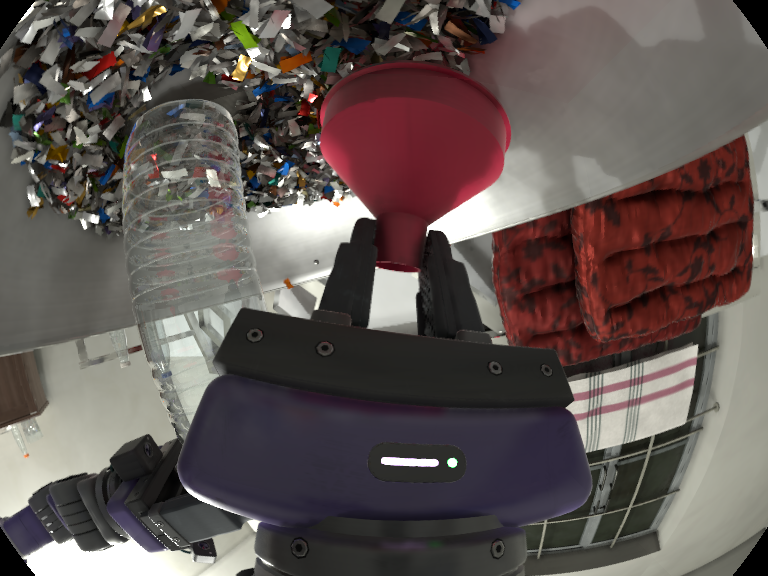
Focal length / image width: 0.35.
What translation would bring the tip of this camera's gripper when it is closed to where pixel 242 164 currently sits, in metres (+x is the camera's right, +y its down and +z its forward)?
(-0.135, -0.087, 0.054)

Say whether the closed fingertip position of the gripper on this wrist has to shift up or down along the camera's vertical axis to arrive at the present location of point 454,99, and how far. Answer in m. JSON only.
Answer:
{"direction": "up", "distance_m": 0.060}

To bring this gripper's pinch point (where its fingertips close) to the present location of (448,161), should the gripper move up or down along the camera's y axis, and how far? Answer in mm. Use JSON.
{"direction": "up", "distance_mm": 36}

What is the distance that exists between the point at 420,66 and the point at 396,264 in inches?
4.29

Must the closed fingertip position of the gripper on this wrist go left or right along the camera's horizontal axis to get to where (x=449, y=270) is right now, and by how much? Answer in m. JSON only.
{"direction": "right", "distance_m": 0.020}

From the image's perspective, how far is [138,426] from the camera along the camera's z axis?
117.1cm

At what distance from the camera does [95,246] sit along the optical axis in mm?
153

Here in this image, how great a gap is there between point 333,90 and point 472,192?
96 millimetres

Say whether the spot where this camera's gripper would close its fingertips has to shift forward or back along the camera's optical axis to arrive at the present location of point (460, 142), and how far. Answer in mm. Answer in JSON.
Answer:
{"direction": "back", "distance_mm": 41}

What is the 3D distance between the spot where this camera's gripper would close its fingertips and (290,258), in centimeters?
24.6

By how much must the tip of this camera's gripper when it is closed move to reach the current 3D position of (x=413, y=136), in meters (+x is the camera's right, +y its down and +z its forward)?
(0.005, -0.044, -0.043)

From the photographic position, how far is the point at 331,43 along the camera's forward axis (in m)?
0.087

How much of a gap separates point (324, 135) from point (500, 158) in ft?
0.315

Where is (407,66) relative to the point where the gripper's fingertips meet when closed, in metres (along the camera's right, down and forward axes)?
(0.003, -0.078, -0.055)

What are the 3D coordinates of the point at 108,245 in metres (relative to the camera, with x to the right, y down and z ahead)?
(-0.274, -0.042, 0.169)

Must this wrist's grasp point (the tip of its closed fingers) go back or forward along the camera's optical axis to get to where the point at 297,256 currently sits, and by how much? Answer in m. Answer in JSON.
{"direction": "forward", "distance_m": 0.207}

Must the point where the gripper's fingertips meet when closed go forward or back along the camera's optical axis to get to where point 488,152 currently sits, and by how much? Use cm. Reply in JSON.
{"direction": "back", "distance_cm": 3.3}

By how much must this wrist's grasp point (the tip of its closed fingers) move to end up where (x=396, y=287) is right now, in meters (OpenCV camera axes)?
(0.022, 0.023, 0.490)

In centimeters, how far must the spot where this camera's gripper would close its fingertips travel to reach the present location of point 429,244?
2.2

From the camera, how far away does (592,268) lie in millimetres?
273
